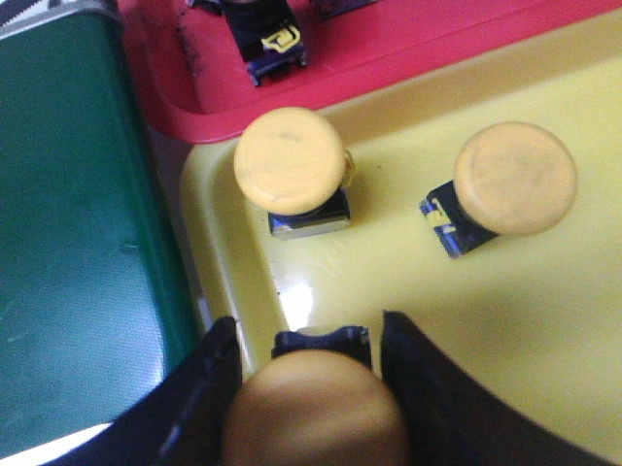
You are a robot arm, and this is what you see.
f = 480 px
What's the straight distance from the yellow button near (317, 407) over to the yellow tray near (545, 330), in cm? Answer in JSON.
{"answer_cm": 16.0}

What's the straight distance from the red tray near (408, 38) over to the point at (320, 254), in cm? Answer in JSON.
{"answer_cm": 12.1}

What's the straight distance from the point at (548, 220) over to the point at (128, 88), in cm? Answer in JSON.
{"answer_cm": 15.7}

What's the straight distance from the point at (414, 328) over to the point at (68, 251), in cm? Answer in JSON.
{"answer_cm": 12.3}

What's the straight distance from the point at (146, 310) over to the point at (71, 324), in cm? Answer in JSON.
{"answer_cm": 2.5}

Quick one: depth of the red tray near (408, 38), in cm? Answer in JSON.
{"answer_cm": 24.8}

